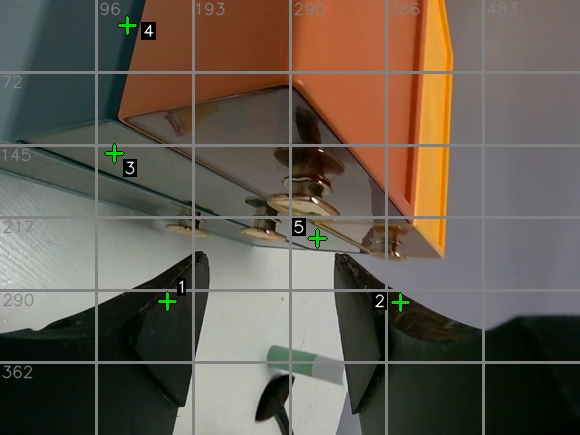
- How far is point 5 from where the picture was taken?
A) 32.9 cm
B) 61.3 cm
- A
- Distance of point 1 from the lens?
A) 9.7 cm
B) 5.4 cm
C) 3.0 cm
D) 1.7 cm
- A
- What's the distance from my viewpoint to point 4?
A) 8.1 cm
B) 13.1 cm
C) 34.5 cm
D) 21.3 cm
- B
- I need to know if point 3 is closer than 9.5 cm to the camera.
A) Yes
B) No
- B
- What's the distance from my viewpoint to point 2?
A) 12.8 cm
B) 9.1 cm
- B
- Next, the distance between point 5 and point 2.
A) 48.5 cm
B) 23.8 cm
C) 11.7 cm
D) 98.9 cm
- B
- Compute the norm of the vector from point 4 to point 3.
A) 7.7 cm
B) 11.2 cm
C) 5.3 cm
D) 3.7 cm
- C
